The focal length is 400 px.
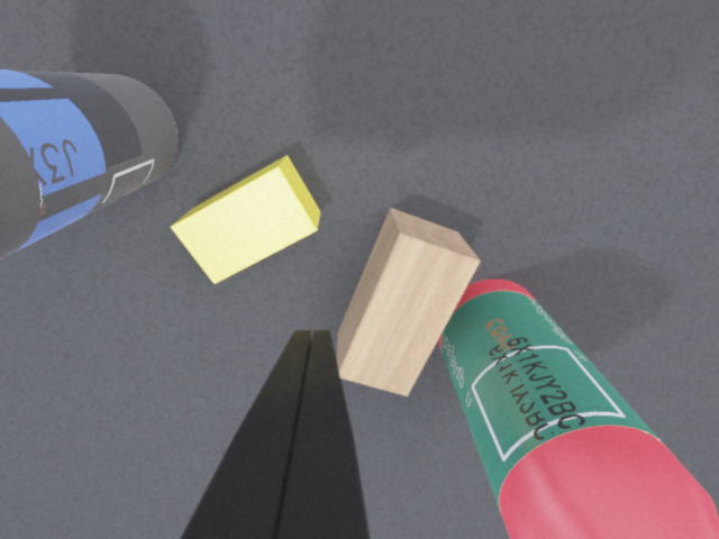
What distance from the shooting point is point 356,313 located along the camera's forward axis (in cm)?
22.8

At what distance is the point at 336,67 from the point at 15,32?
0.496 feet

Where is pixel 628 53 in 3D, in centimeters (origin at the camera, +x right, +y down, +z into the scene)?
(13.5, -10.9, 20.3)

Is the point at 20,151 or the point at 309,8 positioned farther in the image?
the point at 309,8

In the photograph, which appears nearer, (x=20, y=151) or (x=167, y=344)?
(x=20, y=151)

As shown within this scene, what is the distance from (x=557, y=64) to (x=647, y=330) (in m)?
0.188

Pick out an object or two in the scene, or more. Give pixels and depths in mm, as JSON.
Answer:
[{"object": "can", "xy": [74, 147], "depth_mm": 128}, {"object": "block", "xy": [402, 302], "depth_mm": 207}, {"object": "bottle", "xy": [561, 430], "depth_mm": 148}]

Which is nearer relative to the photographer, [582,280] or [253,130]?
[253,130]

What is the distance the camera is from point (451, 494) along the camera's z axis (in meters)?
0.338

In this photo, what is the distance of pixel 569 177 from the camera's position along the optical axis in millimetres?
229

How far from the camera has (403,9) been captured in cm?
19.2

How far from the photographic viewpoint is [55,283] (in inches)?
9.60

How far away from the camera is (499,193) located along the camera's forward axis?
0.231 meters

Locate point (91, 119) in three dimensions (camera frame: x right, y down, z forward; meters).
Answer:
(-0.093, -0.052, 0.140)

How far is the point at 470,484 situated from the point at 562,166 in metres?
0.260

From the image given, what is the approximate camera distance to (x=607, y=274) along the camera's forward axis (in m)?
0.256

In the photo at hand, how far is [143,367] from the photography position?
0.272m

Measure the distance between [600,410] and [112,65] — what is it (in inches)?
10.41
